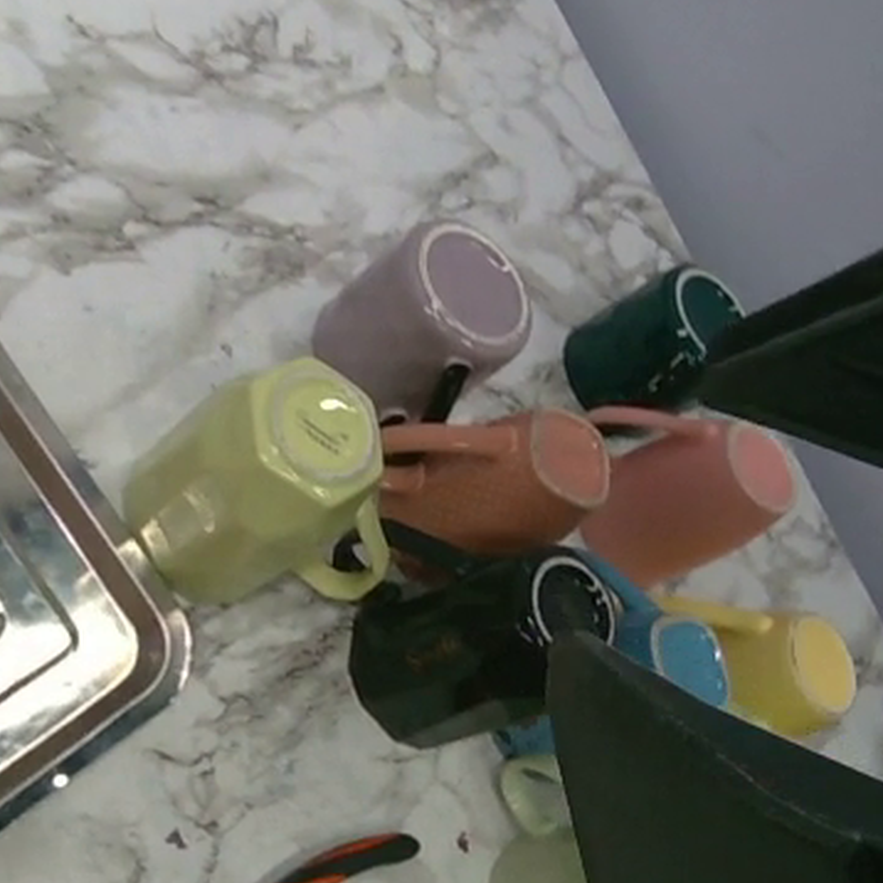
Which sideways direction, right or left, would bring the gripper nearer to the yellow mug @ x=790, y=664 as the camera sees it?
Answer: Right.
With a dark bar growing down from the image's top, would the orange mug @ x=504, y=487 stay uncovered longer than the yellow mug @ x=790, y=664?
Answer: No.
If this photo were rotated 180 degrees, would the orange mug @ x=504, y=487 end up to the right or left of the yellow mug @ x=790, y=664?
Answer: Right.
